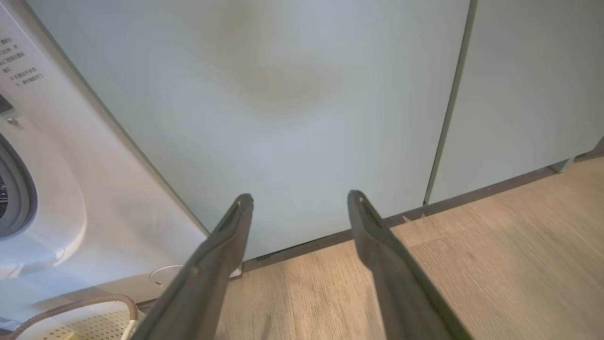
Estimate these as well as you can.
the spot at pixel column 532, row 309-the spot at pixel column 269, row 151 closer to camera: the spot at pixel column 269, row 151
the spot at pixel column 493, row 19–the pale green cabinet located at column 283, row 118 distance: 10.8in
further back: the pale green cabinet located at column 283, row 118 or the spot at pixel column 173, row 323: the pale green cabinet located at column 283, row 118
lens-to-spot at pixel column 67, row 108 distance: 8.7in
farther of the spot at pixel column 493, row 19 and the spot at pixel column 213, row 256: the spot at pixel column 493, row 19
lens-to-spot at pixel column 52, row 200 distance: 12.0in
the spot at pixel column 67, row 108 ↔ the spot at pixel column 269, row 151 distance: 8.6in
